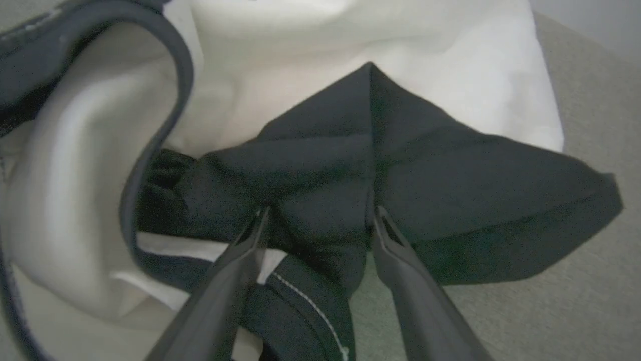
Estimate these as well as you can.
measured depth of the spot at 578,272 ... 142 millimeters
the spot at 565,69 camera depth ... 196 millimeters
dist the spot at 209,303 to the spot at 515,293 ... 167 millimeters
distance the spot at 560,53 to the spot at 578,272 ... 186 millimeters
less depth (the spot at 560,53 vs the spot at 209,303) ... the spot at 209,303
